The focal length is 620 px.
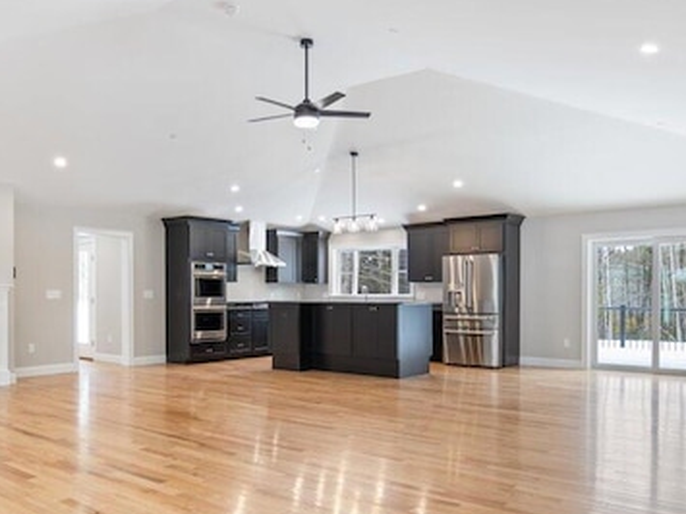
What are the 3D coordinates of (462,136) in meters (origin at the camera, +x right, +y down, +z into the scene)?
(1.46, -1.48, 7.99)

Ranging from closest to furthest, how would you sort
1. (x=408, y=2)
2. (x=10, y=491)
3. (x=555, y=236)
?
1. (x=10, y=491)
2. (x=408, y=2)
3. (x=555, y=236)

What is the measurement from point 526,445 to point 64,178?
6219mm

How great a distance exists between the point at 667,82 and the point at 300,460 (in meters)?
3.67

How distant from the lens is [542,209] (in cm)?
958

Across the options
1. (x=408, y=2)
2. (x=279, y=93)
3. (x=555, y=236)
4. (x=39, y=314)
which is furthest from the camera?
(x=555, y=236)

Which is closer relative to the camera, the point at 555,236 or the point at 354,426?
the point at 354,426

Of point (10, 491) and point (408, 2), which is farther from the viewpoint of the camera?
point (408, 2)

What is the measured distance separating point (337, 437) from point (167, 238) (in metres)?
6.22

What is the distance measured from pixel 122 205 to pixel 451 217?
5.15m

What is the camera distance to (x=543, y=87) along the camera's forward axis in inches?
220

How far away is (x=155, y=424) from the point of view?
5.05 m

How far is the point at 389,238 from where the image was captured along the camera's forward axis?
11.5 metres

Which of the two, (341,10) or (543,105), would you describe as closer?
(341,10)

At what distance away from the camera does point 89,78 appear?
5682 millimetres

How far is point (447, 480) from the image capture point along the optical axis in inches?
144

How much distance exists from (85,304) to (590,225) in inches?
338

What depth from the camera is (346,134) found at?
8.31 meters

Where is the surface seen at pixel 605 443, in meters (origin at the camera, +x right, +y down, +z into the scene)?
(1.94, 1.40, 4.69)

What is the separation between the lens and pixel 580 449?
177 inches

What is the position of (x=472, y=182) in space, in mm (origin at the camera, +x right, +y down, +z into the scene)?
(1821, -1039, 9179)

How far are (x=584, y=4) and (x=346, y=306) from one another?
5.48m

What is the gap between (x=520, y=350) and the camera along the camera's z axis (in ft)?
32.4
